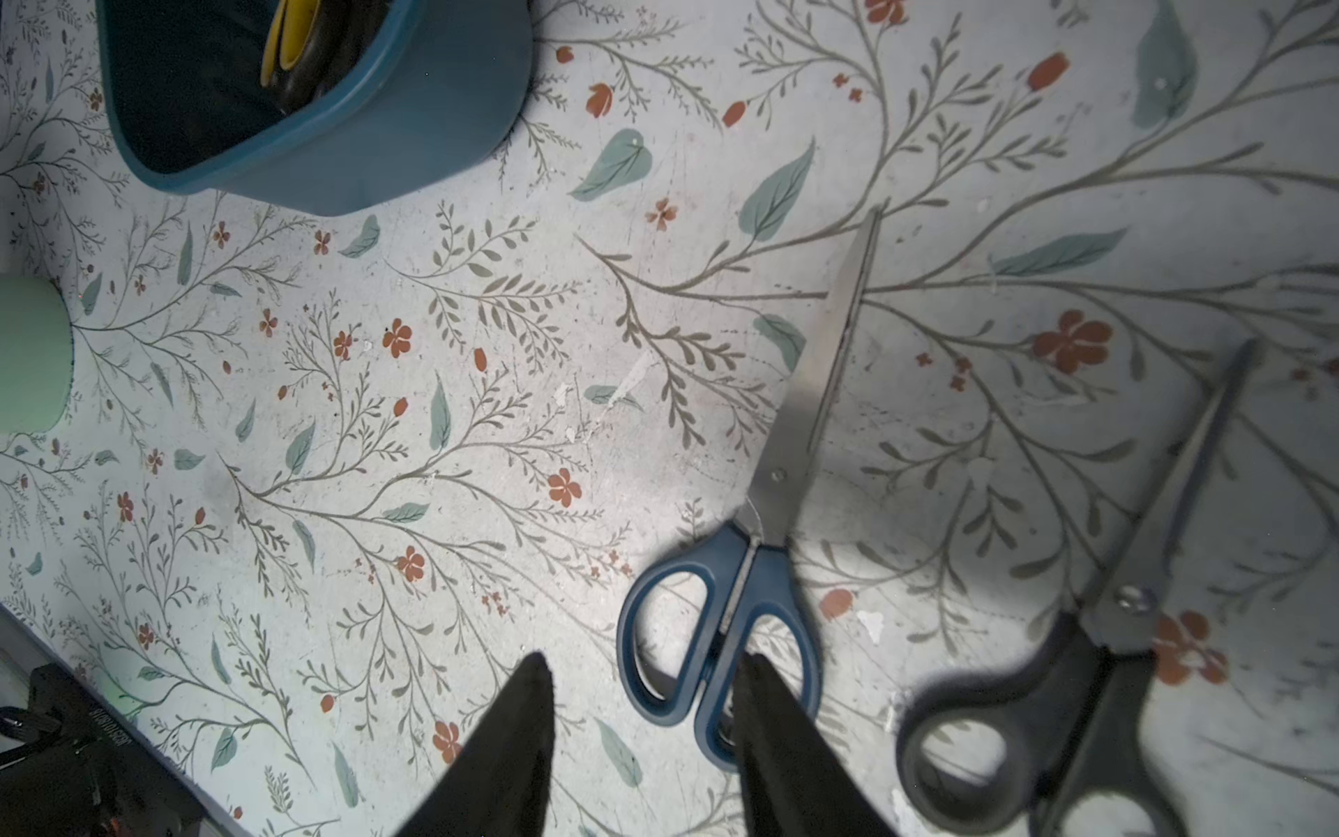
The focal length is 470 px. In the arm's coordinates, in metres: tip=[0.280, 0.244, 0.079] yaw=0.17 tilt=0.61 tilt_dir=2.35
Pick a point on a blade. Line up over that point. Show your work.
Blade: pixel (778, 483)
Where the gripper would land: (720, 584)
Offset right in the picture ≈ 0.017 m
Offset up in the picture ≈ 0.030 m
Picture right, in the arm's axes = (cos(yaw), sin(yaw)) = (cos(0.17), sin(0.17)) = (0.986, 0.169)
Picture up, in the arm's axes = (-sin(yaw), cos(yaw)) = (-0.169, 0.986)
Move = offset right × picture right + offset up × picture up = 0.017 × (0.986, 0.169) + 0.030 × (-0.169, 0.986) = (0.012, 0.032) m
Target = tip + move = (0.280, 0.244) + (0.012, 0.032) = (0.292, 0.276) m
Length of the move = √(0.012² + 0.032²) = 0.034 m
Already lined up (within 0.02 m)? 0.034 ≥ 0.02, so no
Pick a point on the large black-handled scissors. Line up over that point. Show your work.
Large black-handled scissors: pixel (1062, 710)
Where the gripper would land: (720, 584)
Offset right in the picture ≈ 0.089 m
Offset up in the picture ≈ -0.020 m
Picture right, in the arm's axes = (cos(yaw), sin(yaw)) = (cos(0.17), sin(0.17)) = (0.986, 0.169)
Picture up, in the arm's axes = (-sin(yaw), cos(yaw)) = (-0.169, 0.986)
Move = offset right × picture right + offset up × picture up = 0.089 × (0.986, 0.169) + (-0.020) × (-0.169, 0.986) = (0.091, -0.005) m
Target = tip + move = (0.280, 0.244) + (0.091, -0.005) = (0.371, 0.239) m
Length of the move = √(0.091² + (-0.005)²) = 0.091 m
Already lined up (within 0.02 m)? 0.091 ≥ 0.02, so no
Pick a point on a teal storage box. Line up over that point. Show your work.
Teal storage box: pixel (420, 111)
Where the gripper would land: (720, 584)
Offset right in the picture ≈ -0.091 m
Offset up in the picture ≈ 0.142 m
Picture right, in the arm's axes = (cos(yaw), sin(yaw)) = (cos(0.17), sin(0.17)) = (0.986, 0.169)
Picture up, in the arm's axes = (-sin(yaw), cos(yaw)) = (-0.169, 0.986)
Move = offset right × picture right + offset up × picture up = -0.091 × (0.986, 0.169) + 0.142 × (-0.169, 0.986) = (-0.114, 0.125) m
Target = tip + move = (0.280, 0.244) + (-0.114, 0.125) = (0.166, 0.369) m
Length of the move = √((-0.114)² + 0.125²) = 0.169 m
Already lined up (within 0.02 m)? 0.169 ≥ 0.02, so no
